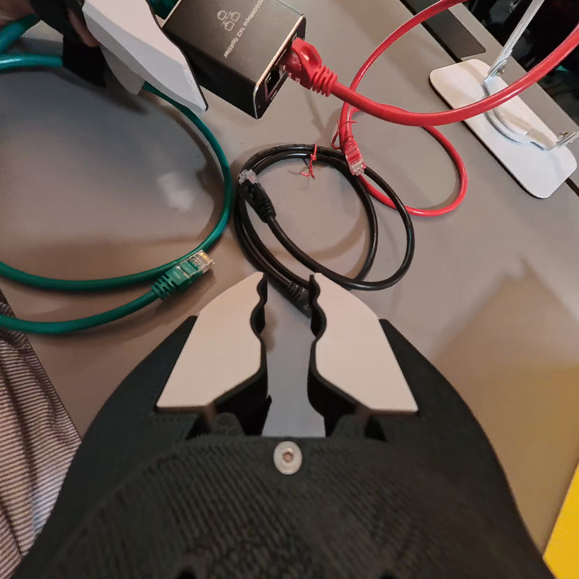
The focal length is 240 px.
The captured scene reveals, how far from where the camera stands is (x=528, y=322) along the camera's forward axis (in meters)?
0.234

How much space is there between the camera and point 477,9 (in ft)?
4.402

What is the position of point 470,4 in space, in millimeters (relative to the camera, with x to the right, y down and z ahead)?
(1507, -2375, 2026)

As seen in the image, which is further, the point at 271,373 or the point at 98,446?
the point at 271,373

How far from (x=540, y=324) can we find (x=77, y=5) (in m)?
0.396

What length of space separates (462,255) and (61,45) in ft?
1.262

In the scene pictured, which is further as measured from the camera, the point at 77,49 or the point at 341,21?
the point at 341,21

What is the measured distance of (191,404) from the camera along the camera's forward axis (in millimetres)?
64

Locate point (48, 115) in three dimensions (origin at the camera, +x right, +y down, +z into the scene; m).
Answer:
(-0.168, -0.122, 0.169)

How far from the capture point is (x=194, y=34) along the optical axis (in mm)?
122

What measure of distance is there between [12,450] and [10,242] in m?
0.135

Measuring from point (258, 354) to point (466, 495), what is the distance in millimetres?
58

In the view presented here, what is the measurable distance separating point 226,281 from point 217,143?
0.107 m

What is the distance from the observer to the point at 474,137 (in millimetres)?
315

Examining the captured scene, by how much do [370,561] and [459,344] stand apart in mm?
211

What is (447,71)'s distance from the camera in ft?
1.125

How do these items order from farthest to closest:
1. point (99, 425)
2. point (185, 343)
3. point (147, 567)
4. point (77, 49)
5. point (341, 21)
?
1. point (341, 21)
2. point (77, 49)
3. point (185, 343)
4. point (99, 425)
5. point (147, 567)

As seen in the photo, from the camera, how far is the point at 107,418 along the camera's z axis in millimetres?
60

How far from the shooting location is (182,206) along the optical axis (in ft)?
0.577

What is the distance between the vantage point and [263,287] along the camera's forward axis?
11.8 centimetres

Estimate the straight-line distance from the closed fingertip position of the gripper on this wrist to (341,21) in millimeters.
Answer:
388

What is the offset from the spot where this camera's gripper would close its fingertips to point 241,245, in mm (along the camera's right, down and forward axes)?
(-35, -26, 34)

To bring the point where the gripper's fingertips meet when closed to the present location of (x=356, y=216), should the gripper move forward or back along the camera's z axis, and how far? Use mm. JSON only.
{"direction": "forward", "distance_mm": 73}

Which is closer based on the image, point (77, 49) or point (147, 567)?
point (147, 567)

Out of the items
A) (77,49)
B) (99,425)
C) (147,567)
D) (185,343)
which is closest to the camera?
(147,567)

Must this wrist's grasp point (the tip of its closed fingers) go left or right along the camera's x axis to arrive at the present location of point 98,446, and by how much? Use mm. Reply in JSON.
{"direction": "left", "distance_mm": 43}

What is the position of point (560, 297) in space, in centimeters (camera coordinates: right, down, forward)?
(28.8, 0.8, 25.8)
